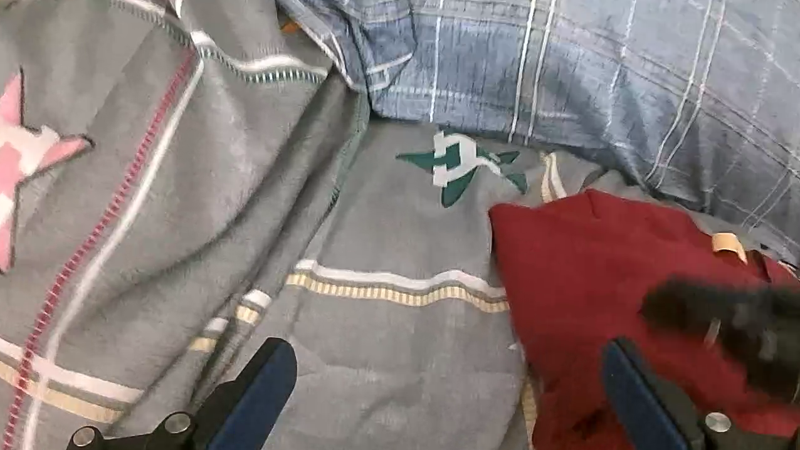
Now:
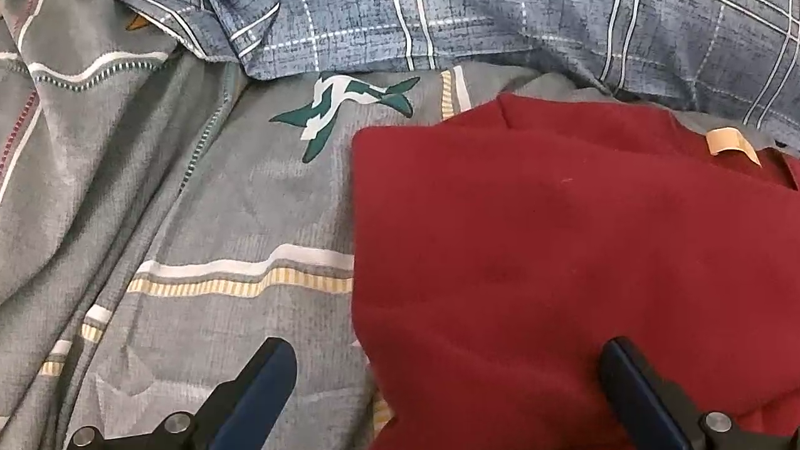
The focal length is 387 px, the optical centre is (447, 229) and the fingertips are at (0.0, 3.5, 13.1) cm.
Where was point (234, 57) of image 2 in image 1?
[366, 89]
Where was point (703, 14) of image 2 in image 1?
[730, 144]
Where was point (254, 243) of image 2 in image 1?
[412, 263]
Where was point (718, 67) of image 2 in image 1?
[730, 183]
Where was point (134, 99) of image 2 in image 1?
[305, 109]
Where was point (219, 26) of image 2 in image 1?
[358, 56]
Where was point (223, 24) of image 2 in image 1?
[363, 56]
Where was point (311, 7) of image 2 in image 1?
[442, 66]
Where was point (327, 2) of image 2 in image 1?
[457, 67]
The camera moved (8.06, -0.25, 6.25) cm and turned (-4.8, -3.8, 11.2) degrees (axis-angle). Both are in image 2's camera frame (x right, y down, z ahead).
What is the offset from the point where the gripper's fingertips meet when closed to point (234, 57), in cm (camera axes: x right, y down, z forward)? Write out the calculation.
In image 1: (366, 89)
Lens distortion: too large to triangulate
Depth ≈ 22.2 cm
Right of the camera ≈ -14.9 cm
Down from the camera ≈ -12.1 cm
From the fingertips = (right, down, depth) - fingertips = (-14.9, -12.1, 22.2) - (0.0, 3.5, 13.1) = (-14.9, -15.6, 9.1) cm
Would the fingertips close on that exact spot? no
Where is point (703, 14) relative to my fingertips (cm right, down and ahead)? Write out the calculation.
In image 1: (730, 144)
Lens distortion: too large to triangulate
Depth ≈ 19.0 cm
Right of the camera ≈ 17.5 cm
Down from the camera ≈ -14.7 cm
From the fingertips = (right, down, depth) - fingertips = (17.5, -14.7, 19.0) - (0.0, 3.5, 13.1) = (17.5, -18.2, 5.9) cm
Would the fingertips close on that exact spot? no
